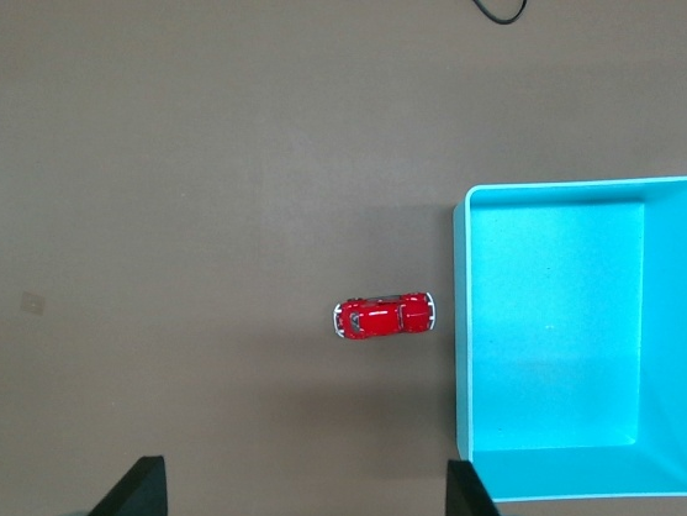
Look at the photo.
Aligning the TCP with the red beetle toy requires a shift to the right.
